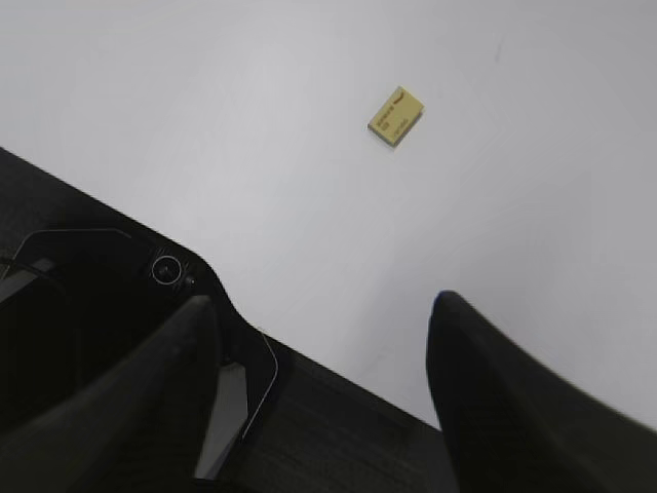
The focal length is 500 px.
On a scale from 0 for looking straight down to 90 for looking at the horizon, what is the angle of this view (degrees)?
0°
